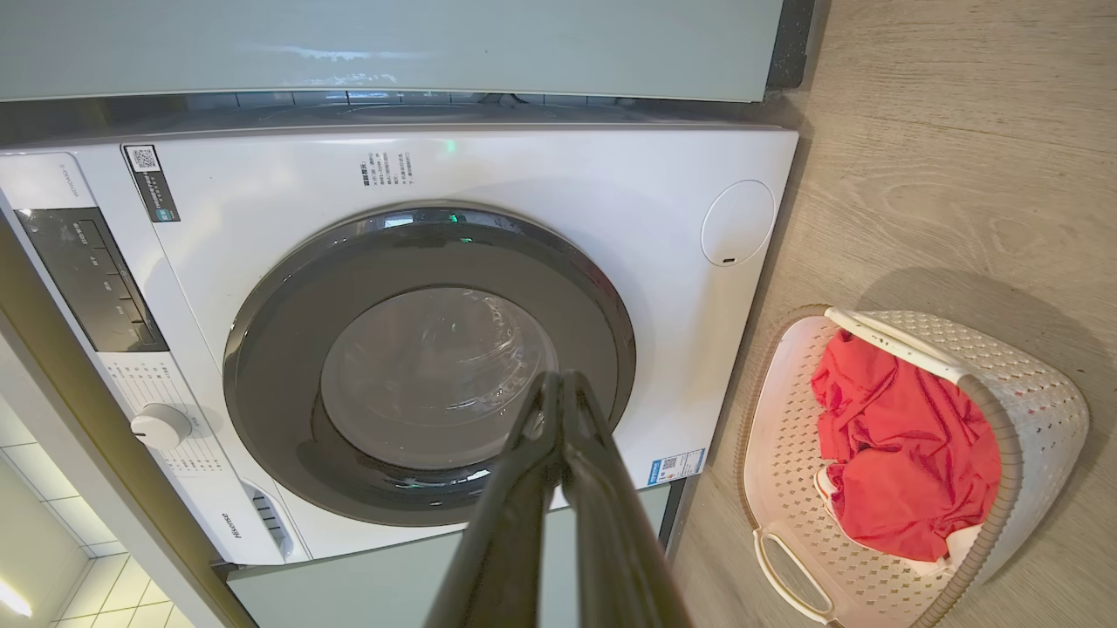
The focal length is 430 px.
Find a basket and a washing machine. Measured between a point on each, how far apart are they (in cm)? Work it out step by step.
Basket: pixel (1025, 395), depth ≈ 27.4 cm
Washing machine: pixel (327, 269), depth ≈ 41.9 cm
Difference in the image plane ≈ 54.8 cm
Depth difference = 41.9 - 27.4 = 14.5 cm
Distance = sqrt(difference in the image plane^2 + depth difference^2) = sqrt(54.8^2 + 14.5^2) = 56.7 cm
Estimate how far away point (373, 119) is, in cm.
42.3
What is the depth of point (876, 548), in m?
0.418
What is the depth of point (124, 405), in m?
0.465
